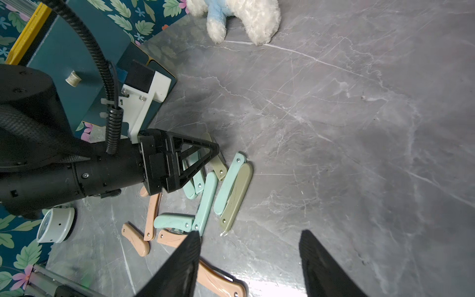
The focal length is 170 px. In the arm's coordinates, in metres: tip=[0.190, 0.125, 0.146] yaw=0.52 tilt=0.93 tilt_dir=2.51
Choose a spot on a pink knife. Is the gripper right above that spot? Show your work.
Pink knife: pixel (221, 283)
Spot straight below the gripper: (299, 225)
Gap right in the image ≈ -0.109 m
Gap up in the image ≈ -0.072 m
Image right, in the arm's axes = (cos(yaw), sin(yaw)) = (cos(0.52), sin(0.52)) = (0.868, 0.497)
Image up, in the arm's axes = (-sin(yaw), cos(yaw)) = (-0.497, 0.868)
Move = gap right × image right + gap up × image up = -0.109 × (0.868, 0.497) + (-0.072) × (-0.497, 0.868) = (-0.059, -0.117) m
Target = tip + move = (0.190, 0.125) + (-0.059, -0.117) = (0.131, 0.008) m
Length of the move = √((-0.059)² + (-0.117)²) = 0.131 m
Lined up (within 0.02 m)? 0.131 ≥ 0.02, so no
